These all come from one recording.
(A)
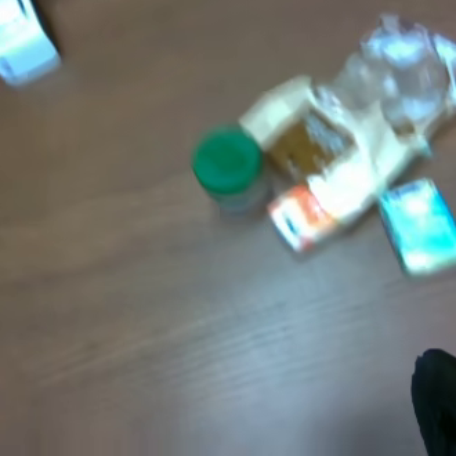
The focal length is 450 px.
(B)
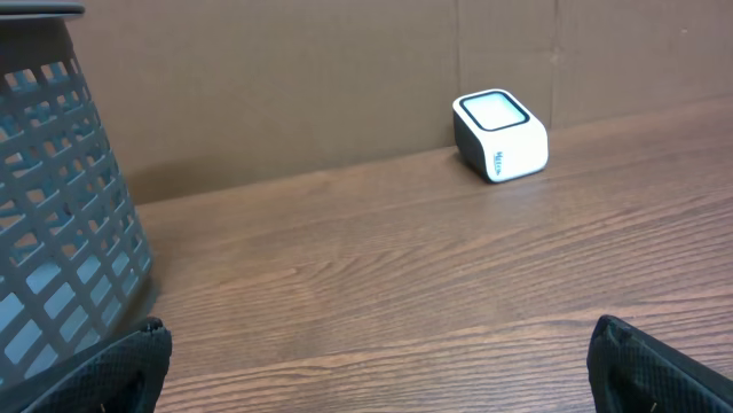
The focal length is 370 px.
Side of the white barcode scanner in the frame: right.
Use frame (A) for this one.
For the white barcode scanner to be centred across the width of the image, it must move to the right.
